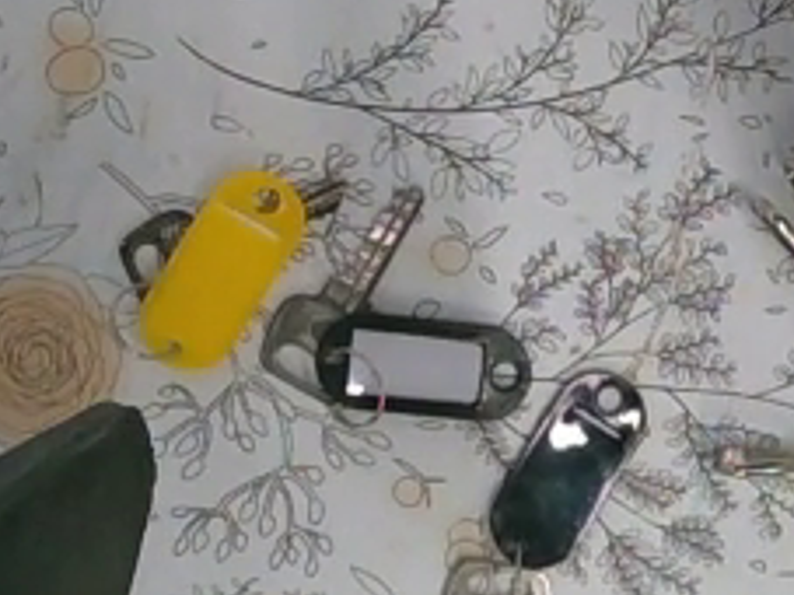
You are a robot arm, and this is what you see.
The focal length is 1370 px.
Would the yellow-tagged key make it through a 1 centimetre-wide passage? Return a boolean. false
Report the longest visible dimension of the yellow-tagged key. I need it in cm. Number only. 4.9
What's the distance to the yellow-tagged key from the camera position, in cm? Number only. 30.3
